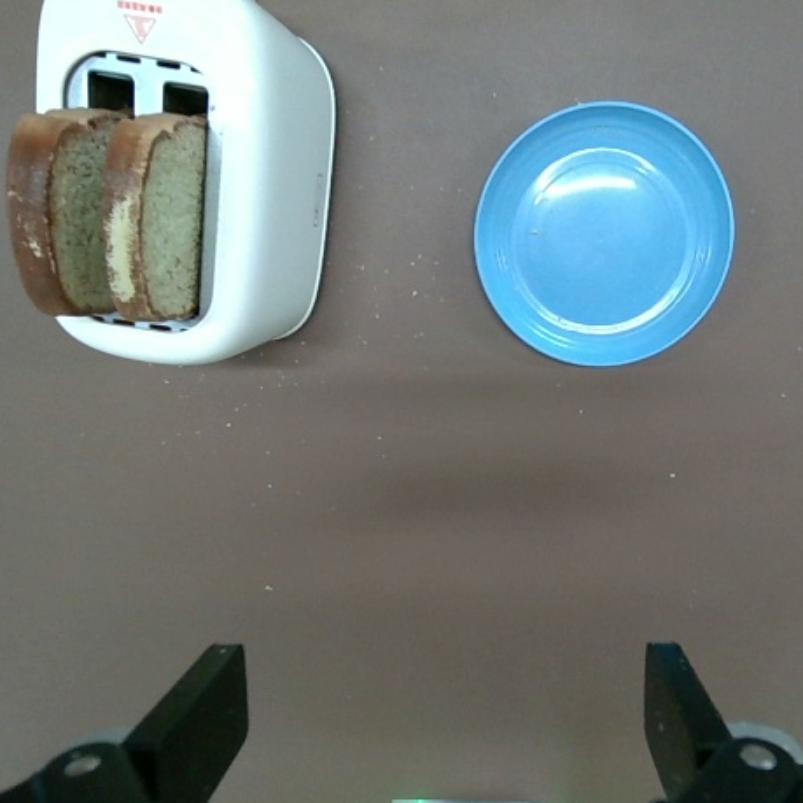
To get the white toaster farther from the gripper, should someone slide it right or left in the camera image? left
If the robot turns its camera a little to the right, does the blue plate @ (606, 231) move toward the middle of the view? yes
